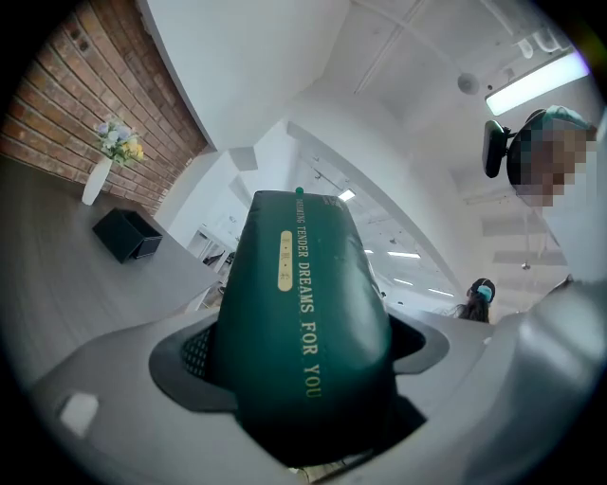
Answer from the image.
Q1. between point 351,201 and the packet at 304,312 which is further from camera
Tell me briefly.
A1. Between point 351,201 and the packet at 304,312, the more distant from the lens is point 351,201.

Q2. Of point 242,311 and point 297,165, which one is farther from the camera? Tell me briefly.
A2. Of the two, point 297,165 and point 242,311, the farther is point 297,165.

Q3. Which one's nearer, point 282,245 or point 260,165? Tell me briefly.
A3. Of point 282,245 and point 260,165, the one in front from the camera's view is point 282,245.

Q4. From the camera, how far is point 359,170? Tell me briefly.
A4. Point 359,170 appears at a camera distance of 1.27 m.

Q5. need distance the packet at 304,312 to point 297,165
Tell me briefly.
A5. Between the packet at 304,312 and point 297,165, the distance is 3.81 m.

